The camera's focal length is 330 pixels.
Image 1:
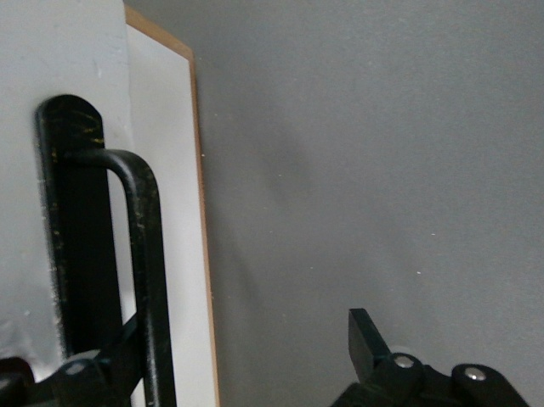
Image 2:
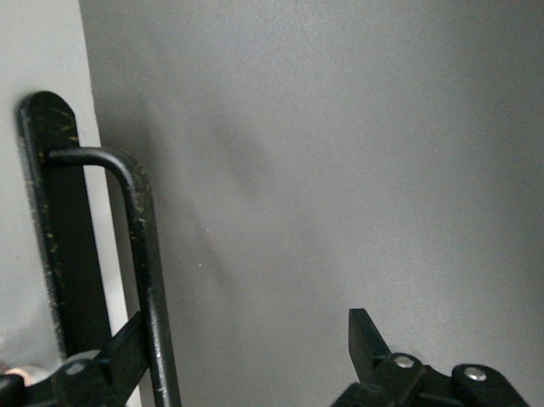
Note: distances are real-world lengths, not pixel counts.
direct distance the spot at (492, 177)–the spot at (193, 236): 252 millimeters
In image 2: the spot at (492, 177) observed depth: 267 millimeters
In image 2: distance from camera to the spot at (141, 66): 261 millimeters
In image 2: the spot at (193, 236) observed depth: 283 millimeters
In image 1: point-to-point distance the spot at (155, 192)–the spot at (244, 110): 173 millimeters
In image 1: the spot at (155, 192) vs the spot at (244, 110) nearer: the spot at (155, 192)
